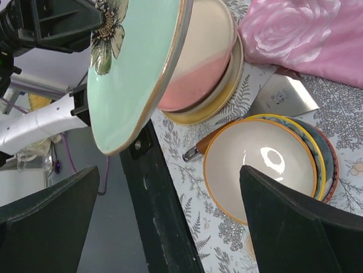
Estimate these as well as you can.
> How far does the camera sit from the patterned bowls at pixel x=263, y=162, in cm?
27.5 centimetres
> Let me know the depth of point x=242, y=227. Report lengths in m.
0.385 metres
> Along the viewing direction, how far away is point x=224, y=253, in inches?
15.6 inches
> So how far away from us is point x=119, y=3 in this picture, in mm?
232 millimetres
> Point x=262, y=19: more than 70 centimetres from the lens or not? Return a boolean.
false
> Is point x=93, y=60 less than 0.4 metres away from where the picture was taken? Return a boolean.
true
